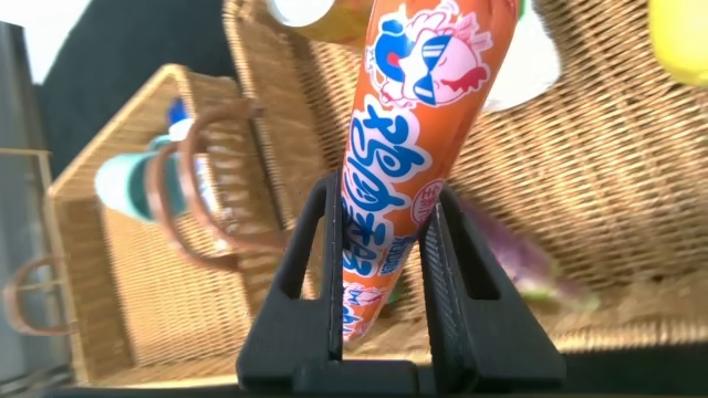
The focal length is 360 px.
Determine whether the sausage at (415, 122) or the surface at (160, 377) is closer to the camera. The sausage at (415, 122).
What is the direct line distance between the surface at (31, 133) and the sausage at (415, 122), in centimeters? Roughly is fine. About 90 cm.
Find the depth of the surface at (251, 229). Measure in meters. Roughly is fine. About 0.32 m.
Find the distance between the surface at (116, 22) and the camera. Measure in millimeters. About 532 mm.
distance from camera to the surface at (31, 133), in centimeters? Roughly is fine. About 69 cm.
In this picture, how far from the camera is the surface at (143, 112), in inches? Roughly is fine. About 16 in.
